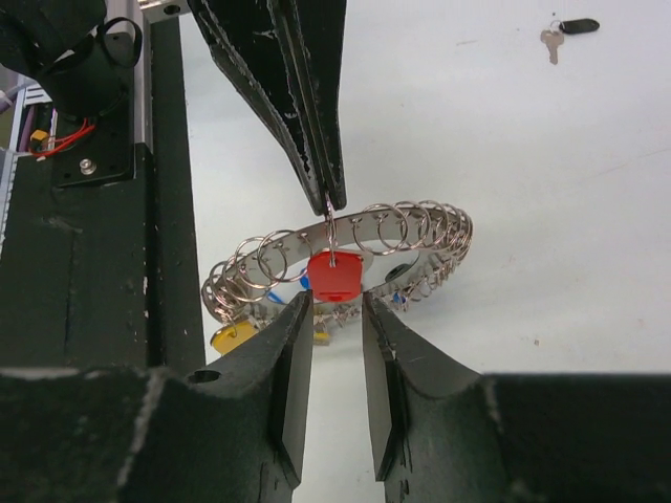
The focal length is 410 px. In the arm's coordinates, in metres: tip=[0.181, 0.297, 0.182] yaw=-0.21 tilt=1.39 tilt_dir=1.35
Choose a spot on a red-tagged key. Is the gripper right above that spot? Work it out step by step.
Red-tagged key: at (337, 283)
Going straight down, the gripper lands at: (337, 387)
Offset right in the image ≈ 0.001 m
Offset up in the image ≈ 0.015 m
Image right, in the arm's axes = (cos(yaw), sin(yaw)) = (cos(-0.21), sin(-0.21)) = (0.978, -0.208)
Image up, in the arm's axes = (-sin(yaw), cos(yaw)) = (0.208, 0.978)
Move = offset right · image right + offset up · image up = 0.001 · (0.978, -0.208) + 0.015 · (0.208, 0.978) = (0.004, 0.014) m
Target = tip + move = (0.181, 0.297) + (0.004, 0.014) = (0.185, 0.311) m
Distance to move = √(0.004² + 0.014²) = 0.015 m
Lined up (within 0.02 m)? 0.015 < 0.02, so yes
